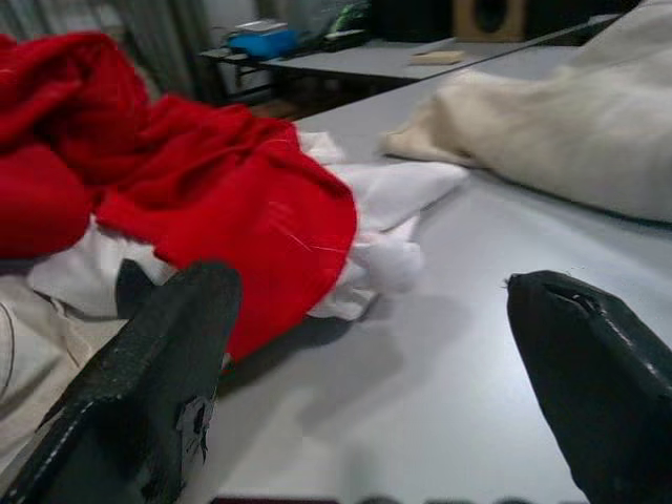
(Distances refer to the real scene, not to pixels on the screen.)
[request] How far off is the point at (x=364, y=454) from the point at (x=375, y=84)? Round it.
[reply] 94cm
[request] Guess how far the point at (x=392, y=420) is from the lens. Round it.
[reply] 22cm
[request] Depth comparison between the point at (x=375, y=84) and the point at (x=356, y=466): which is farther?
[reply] the point at (x=375, y=84)
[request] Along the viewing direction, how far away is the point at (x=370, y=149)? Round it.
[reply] 57cm
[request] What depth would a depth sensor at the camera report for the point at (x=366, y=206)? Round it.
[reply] 35cm
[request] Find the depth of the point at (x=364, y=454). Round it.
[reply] 20cm
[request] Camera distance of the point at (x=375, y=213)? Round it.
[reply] 35cm
